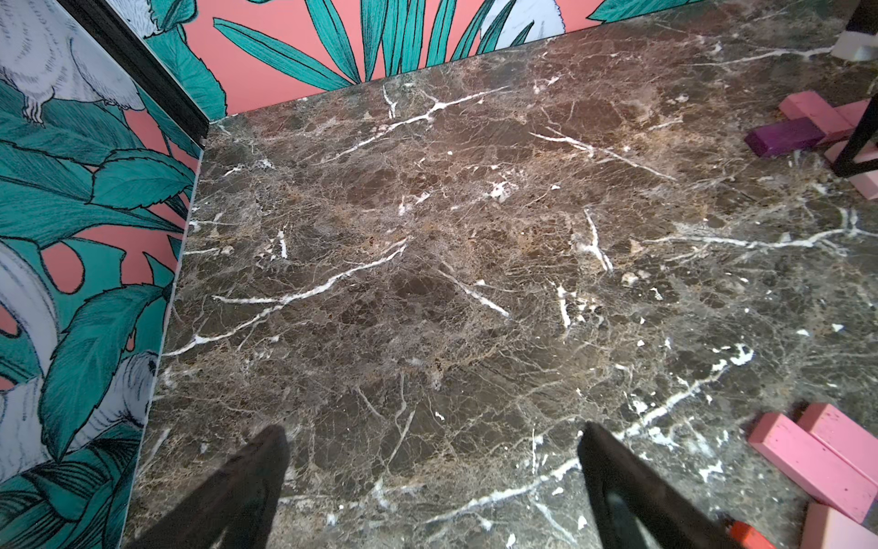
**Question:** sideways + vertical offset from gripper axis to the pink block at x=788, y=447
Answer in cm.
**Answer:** right: 25.8 cm, then down: 12.2 cm

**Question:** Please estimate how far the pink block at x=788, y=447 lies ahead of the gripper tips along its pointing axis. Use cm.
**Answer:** 8.1 cm

